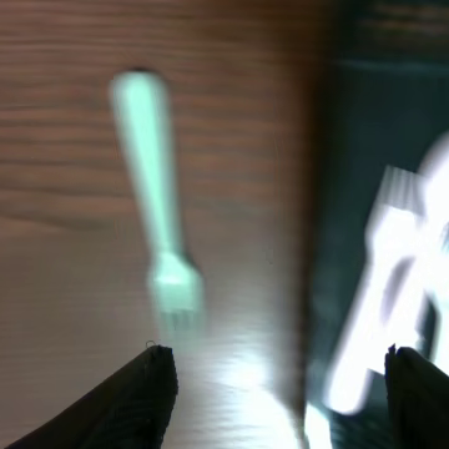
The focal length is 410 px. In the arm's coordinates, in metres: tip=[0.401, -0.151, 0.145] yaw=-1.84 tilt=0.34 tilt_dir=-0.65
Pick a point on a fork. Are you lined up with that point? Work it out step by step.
Fork: at (139, 87)
Where the gripper would land: (240, 245)
Offset right in the picture ≈ -0.055 m
Offset up in the picture ≈ 0.090 m
Picture right, in the arm's axes = (cos(yaw), sin(yaw)) = (cos(-1.84), sin(-1.84)) = (-0.266, -0.964)
Picture up, in the arm's axes = (-sin(yaw), cos(yaw)) = (0.964, -0.266)
Move = offset right × picture right + offset up × picture up = -0.055 × (-0.266, -0.964) + 0.090 × (0.964, -0.266) = (0.101, 0.029) m
Goal = tip + move = (0.401, -0.151) + (0.101, 0.029) = (0.502, -0.122) m
Distance to move = √(0.101² + 0.029²) = 0.105 m
Lined up (within 0.02 m)? 0.105 ≥ 0.02, so no
